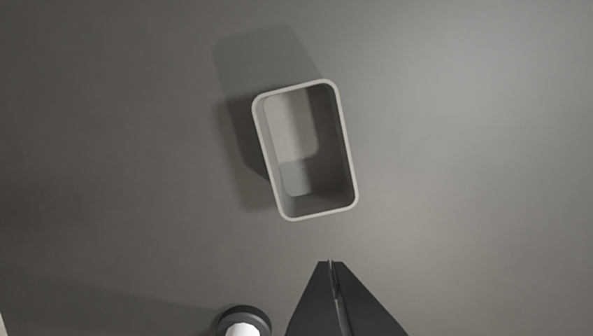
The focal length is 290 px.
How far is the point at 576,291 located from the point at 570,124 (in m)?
0.27

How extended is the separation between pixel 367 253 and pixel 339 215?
7.7 centimetres

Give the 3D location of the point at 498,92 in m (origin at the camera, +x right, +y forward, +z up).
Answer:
(0.267, 0.380, 0.099)

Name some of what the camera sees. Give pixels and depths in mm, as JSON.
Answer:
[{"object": "bin", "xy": [306, 149], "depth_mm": 400}]

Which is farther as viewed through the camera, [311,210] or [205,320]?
[205,320]

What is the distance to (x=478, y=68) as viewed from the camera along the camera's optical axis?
1.223 feet

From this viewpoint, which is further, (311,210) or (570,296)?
(570,296)

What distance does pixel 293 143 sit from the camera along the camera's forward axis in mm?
398

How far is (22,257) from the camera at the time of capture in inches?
17.85

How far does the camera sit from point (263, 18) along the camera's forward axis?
14.24 inches

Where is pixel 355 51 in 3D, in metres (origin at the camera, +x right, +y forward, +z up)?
(0.076, 0.370, 0.150)

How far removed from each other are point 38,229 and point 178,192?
231 millimetres

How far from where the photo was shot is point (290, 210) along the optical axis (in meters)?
0.37

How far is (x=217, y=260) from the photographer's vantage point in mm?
450

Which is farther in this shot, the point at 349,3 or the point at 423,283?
the point at 423,283

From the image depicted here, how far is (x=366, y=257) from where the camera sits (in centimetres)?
44.4

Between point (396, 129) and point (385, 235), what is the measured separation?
159 mm

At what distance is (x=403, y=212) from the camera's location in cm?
42.5
